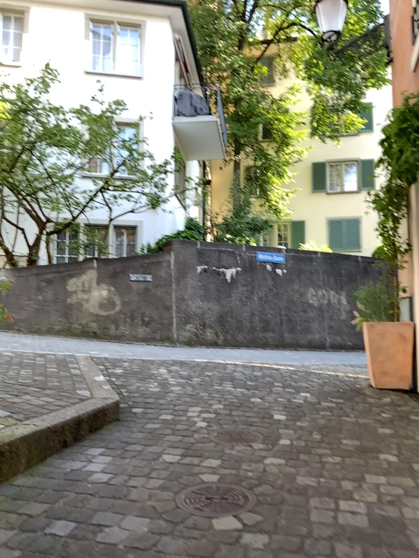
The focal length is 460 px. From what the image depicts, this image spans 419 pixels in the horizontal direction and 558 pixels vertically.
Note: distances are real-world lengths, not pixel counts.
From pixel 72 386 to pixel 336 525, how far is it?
6.73 ft

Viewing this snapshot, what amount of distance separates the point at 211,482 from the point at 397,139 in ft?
10.4

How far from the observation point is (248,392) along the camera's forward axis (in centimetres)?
365

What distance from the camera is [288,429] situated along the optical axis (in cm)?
267

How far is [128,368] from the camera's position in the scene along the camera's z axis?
4477 millimetres

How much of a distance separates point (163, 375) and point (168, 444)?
6.29 feet

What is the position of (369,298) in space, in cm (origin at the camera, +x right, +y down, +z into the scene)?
(159, 21, 465)

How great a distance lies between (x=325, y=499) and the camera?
1737 mm

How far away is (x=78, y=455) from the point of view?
7.27 feet

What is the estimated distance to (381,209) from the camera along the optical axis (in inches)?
180

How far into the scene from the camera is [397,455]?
88.7 inches

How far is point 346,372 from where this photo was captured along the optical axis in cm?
488

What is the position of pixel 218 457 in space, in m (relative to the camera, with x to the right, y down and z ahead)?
(0.04, 0.85, 2.19)

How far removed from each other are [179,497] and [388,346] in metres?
3.15

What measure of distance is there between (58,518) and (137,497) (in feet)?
0.97

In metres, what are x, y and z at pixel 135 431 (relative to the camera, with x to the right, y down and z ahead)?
(-0.42, 0.86, 2.59)

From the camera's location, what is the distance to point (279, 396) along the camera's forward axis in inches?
139
